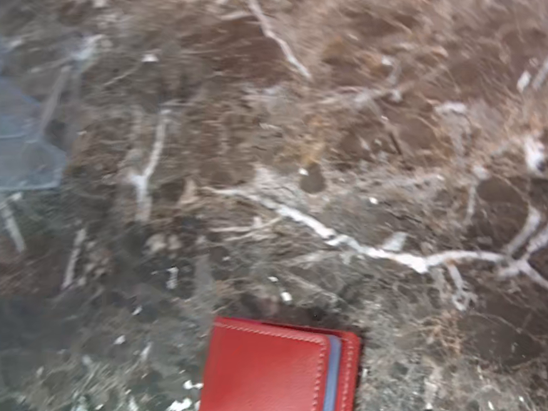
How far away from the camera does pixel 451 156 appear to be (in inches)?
7.75

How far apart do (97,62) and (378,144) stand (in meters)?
0.23

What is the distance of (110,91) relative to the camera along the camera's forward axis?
1.157 feet

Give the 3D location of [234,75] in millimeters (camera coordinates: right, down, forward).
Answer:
(-19, -72, 292)

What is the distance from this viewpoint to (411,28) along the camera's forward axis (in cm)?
22.9

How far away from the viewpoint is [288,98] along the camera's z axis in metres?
0.26

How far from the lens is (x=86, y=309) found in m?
0.31

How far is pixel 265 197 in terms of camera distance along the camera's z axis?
9.99 inches

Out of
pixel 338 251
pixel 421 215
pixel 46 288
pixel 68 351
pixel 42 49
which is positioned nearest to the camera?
pixel 421 215

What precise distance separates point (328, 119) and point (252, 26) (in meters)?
0.09

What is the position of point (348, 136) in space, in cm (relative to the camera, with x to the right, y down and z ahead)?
(4.2, -3.4, 23.4)

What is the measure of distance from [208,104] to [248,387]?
16.8cm

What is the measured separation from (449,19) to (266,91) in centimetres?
11.1

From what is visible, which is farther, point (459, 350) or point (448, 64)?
point (448, 64)

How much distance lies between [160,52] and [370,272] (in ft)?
0.70

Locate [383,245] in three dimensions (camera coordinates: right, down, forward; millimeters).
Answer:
(55, 18, 205)

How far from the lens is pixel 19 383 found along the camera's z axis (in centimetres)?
33.0

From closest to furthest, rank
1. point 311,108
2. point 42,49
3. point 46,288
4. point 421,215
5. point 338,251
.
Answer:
1. point 421,215
2. point 338,251
3. point 311,108
4. point 46,288
5. point 42,49

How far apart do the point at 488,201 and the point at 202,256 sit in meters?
0.17

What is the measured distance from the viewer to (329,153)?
238 millimetres

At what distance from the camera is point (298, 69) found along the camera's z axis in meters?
0.27

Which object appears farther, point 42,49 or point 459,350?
point 42,49

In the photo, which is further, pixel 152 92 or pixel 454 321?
pixel 152 92
